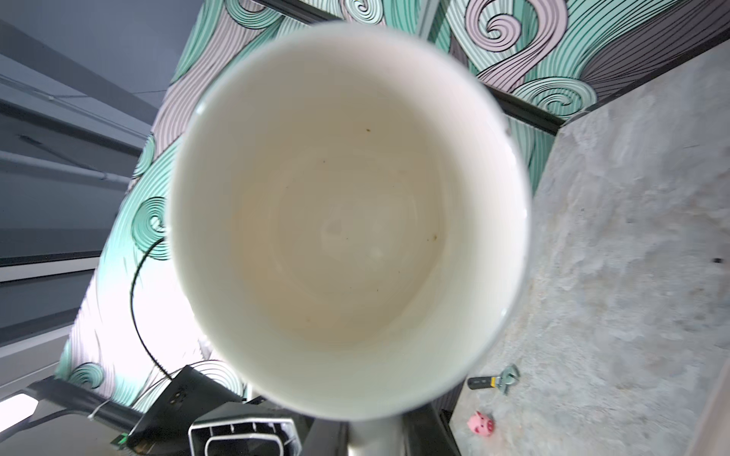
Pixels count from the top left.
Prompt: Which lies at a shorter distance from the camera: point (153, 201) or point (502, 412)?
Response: point (502, 412)

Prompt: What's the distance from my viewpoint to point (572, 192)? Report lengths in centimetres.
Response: 49.0 cm

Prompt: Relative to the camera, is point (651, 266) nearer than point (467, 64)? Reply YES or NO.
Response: YES

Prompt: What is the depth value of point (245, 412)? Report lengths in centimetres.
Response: 12.7 cm

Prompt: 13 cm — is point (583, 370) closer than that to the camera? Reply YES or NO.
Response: NO

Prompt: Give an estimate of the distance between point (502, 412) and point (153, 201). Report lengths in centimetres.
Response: 86.8 cm

